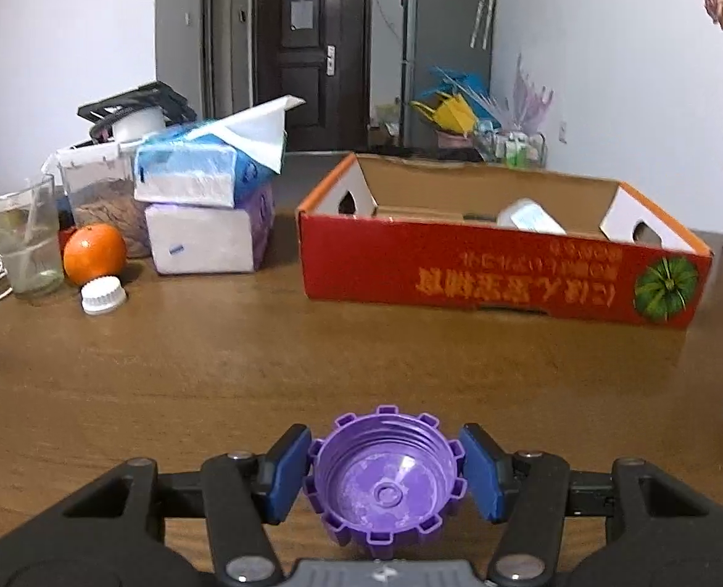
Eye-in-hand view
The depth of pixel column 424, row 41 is 261.3 cm.
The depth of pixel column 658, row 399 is 24.9 cm.
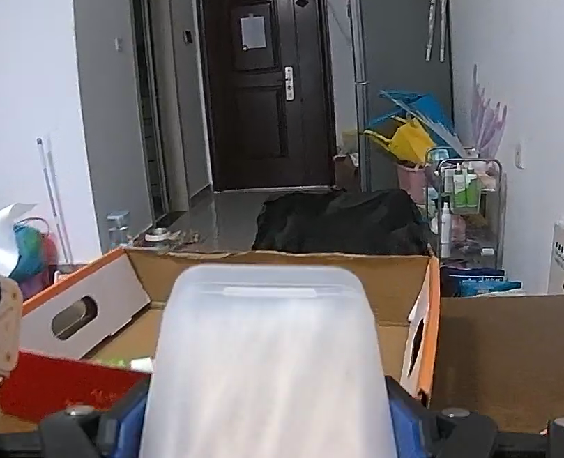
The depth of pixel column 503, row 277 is 185.5 cm.
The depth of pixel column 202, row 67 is 466.7 cm.
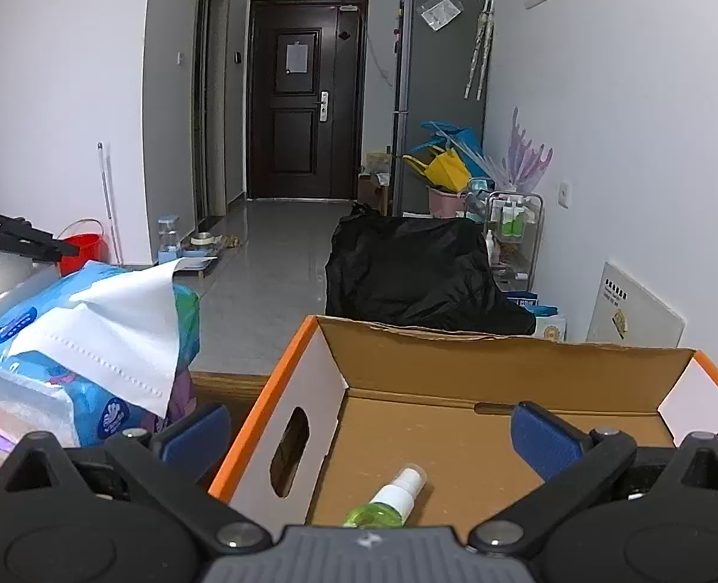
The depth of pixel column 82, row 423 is 16.6 cm.
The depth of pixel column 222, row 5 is 314.4 cm.
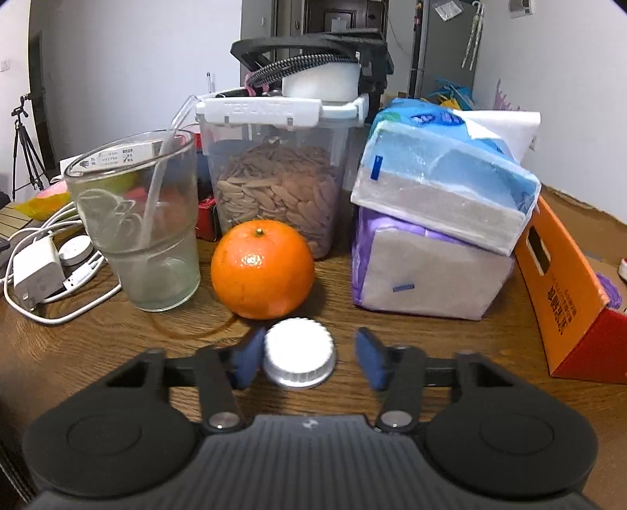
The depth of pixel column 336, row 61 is 17.2 cm.
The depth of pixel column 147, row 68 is 194.0 cm.
